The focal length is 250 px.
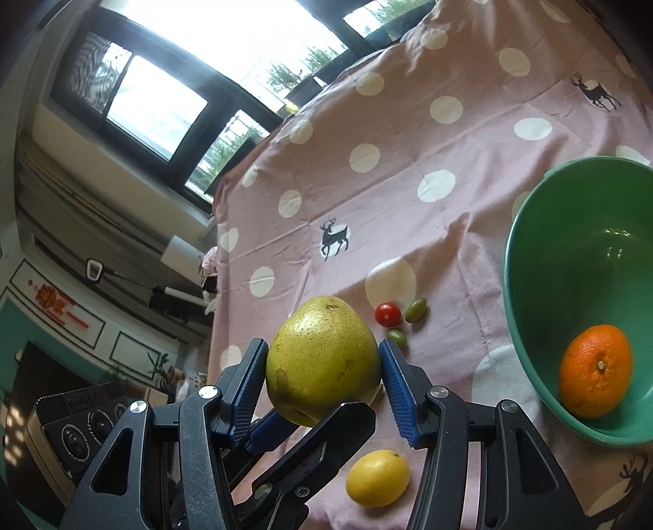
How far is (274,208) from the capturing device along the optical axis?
1.888 feet

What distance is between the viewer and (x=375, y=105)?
1.402 ft

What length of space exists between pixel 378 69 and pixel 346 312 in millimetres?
570

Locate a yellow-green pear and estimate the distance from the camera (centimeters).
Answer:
(323,359), 9.2 centimeters

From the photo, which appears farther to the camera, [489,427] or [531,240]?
[531,240]

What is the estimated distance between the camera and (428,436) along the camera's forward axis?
0.201 ft

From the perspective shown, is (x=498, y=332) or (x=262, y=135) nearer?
(x=498, y=332)

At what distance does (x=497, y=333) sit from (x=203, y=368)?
6.025 ft

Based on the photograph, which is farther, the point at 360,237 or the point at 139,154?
the point at 139,154

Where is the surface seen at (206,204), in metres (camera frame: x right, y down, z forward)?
(-0.688, -0.434, 1.312)

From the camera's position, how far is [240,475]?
106mm

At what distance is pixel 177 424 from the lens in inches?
2.38

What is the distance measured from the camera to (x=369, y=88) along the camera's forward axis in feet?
1.385

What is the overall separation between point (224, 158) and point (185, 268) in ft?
2.076

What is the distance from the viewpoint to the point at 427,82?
36.0 centimetres

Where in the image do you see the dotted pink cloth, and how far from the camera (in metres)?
(408, 163), 0.399 metres

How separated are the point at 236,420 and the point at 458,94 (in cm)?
55.1

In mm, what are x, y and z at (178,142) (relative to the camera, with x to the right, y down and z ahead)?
(-805, -750, 1065)

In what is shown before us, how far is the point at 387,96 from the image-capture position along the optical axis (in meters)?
0.411
